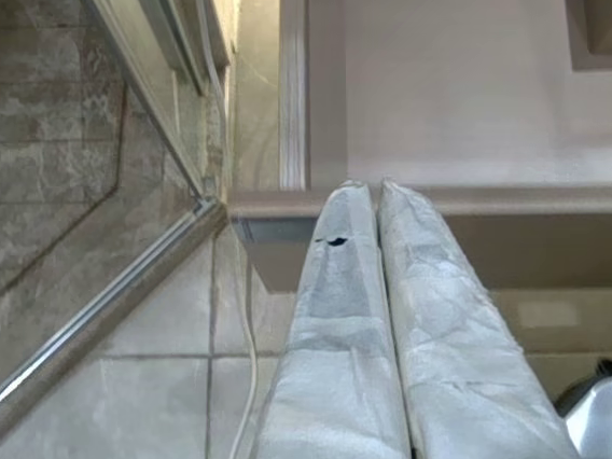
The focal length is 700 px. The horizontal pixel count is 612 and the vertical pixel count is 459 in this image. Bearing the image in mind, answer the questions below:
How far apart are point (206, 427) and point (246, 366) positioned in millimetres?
77

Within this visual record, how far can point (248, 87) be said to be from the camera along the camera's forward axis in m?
0.874

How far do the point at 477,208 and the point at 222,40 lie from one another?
49.2cm

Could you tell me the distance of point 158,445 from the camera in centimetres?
74.5

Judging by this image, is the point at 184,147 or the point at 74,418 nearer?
the point at 184,147

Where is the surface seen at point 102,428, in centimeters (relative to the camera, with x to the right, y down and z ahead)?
(-22.1, 21.6, 75.1)

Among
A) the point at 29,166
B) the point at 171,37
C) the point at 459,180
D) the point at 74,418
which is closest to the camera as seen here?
the point at 459,180

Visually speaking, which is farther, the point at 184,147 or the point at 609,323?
the point at 609,323

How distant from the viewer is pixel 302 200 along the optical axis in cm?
35.7

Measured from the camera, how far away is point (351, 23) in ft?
1.989

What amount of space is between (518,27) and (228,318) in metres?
0.429

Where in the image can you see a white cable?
(236, 444)

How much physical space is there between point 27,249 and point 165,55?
0.289m

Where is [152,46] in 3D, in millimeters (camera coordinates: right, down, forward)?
(-132, -154, 595)

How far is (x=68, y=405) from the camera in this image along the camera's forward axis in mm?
757

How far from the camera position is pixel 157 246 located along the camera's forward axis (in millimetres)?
775

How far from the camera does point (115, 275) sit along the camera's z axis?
2.524 ft

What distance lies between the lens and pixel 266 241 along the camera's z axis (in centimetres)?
39.3
